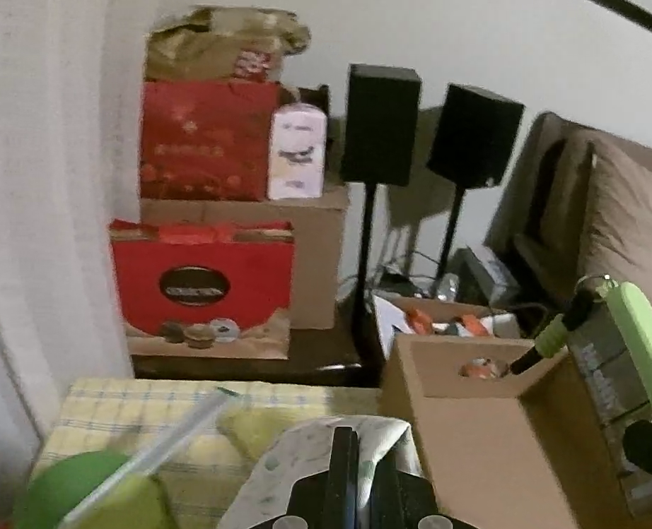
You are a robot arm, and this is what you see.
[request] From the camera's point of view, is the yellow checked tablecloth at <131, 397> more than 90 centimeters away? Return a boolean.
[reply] false
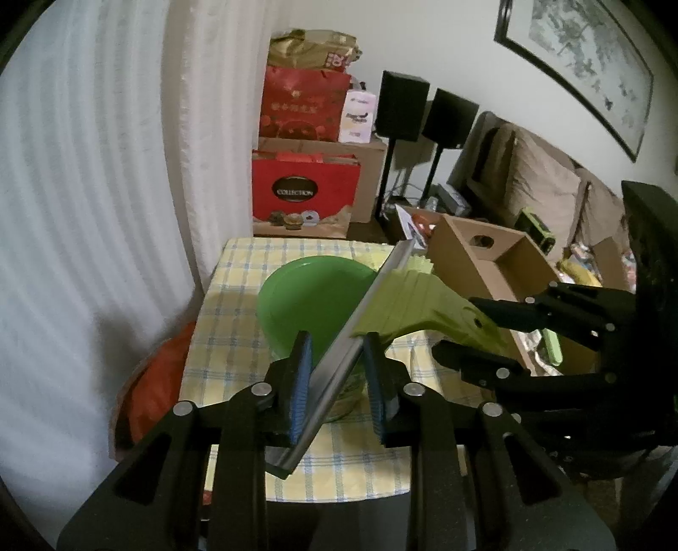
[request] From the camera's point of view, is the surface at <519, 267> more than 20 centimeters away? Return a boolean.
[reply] true
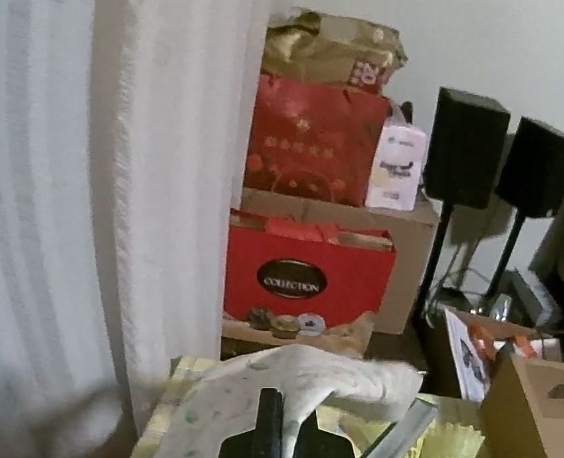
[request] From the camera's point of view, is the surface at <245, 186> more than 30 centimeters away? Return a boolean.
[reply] true
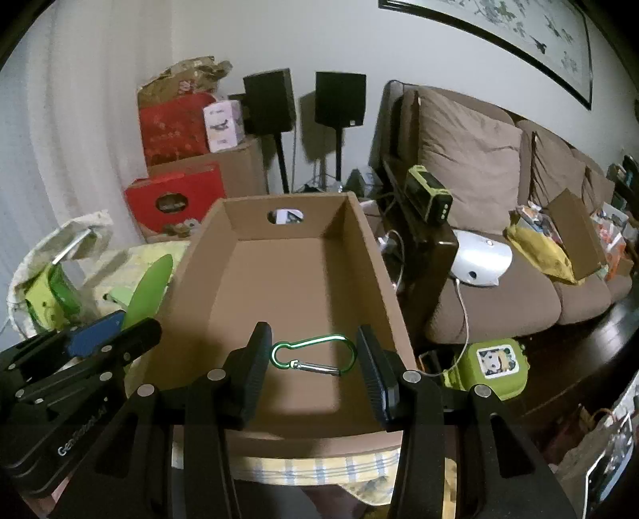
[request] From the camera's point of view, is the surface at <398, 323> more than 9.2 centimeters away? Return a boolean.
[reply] true
